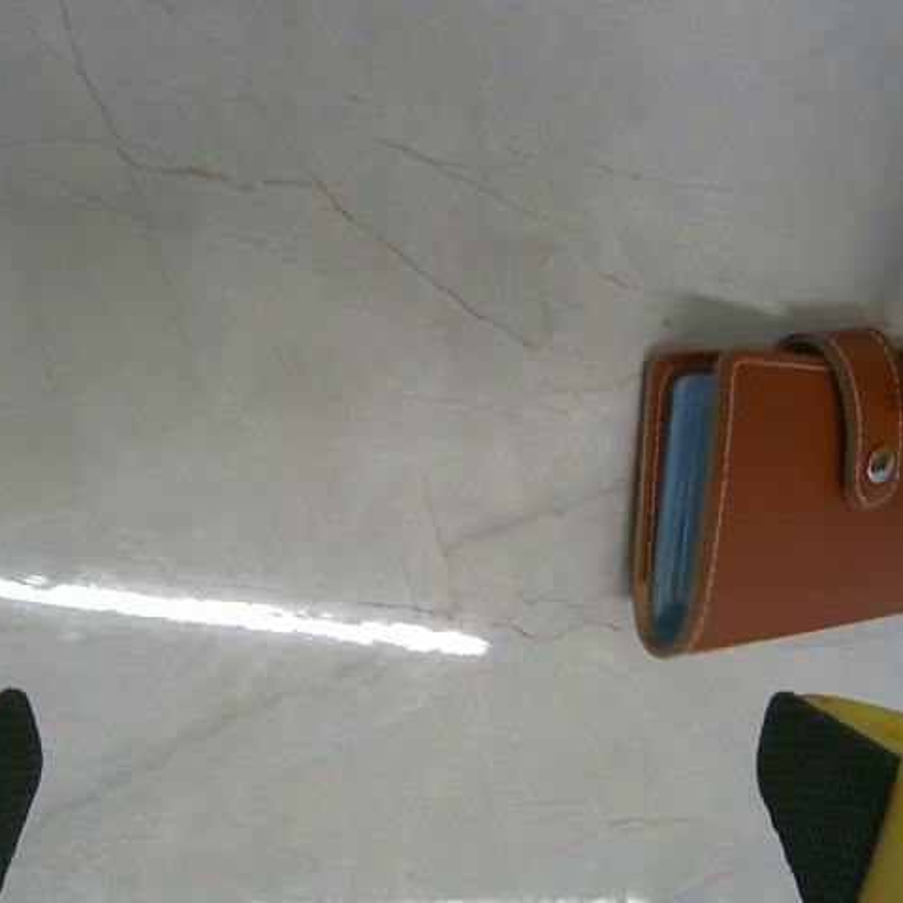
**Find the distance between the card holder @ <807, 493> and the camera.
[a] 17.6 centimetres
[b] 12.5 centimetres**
[a] 17.6 centimetres

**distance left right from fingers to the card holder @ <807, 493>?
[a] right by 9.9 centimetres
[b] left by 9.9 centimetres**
[a] right by 9.9 centimetres

